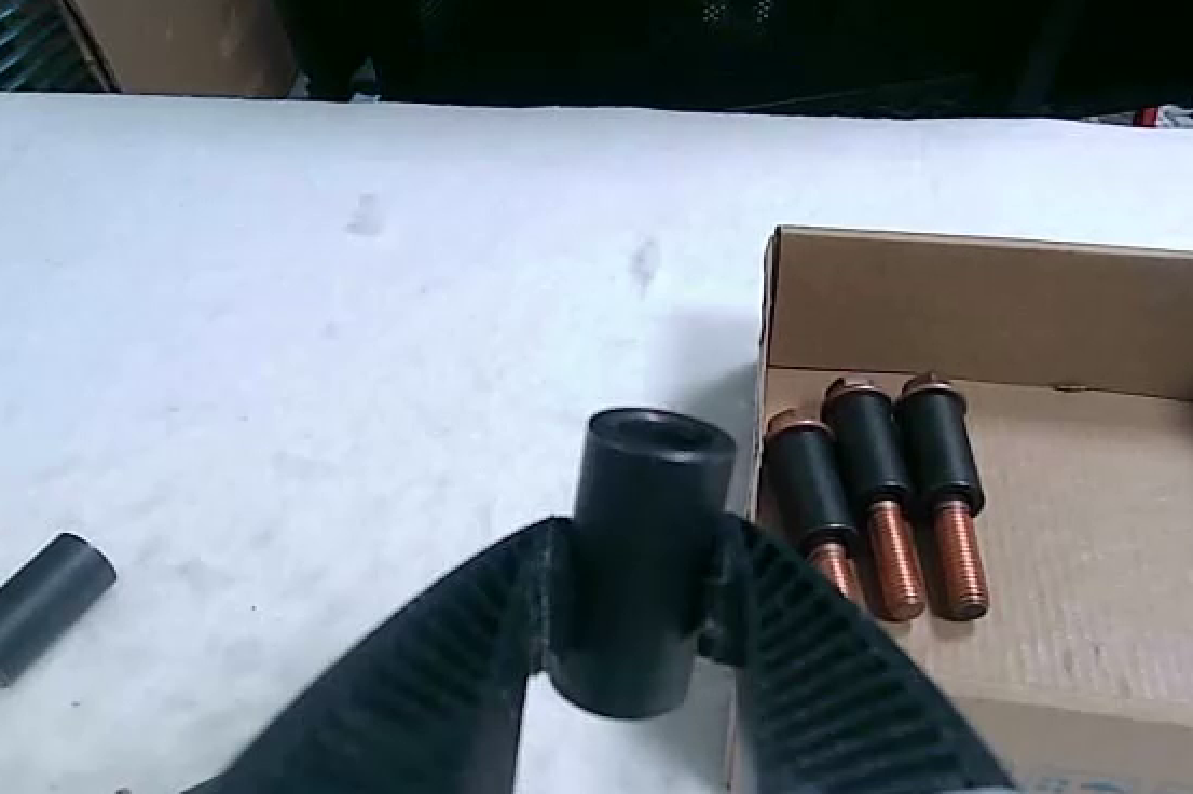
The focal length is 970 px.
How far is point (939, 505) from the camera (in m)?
0.243
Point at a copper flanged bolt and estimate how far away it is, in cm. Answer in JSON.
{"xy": [930, 408], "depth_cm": 26.0}
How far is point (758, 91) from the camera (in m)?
0.606
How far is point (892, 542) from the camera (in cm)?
23.3
